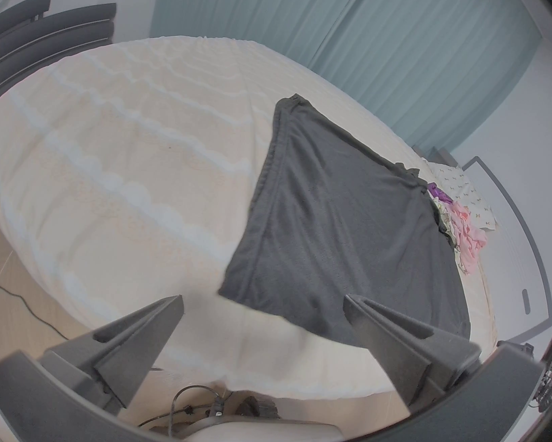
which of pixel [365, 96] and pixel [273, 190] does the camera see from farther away I think pixel [365, 96].
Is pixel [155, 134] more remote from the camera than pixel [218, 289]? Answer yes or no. Yes
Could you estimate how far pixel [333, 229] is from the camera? About 17.2 centimeters from the camera.
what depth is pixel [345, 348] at Maybe 12.3 centimeters.
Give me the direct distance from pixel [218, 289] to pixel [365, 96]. They're about 177.5 centimeters apart.
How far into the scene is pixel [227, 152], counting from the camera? The depth is 16.5 centimeters.
